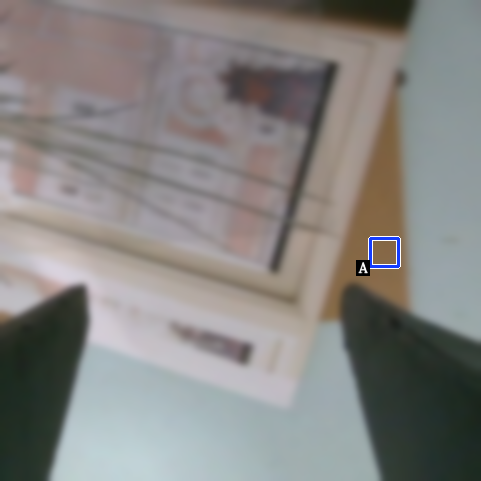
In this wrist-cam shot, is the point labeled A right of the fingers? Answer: yes
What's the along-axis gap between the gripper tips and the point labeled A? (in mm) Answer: 44 mm
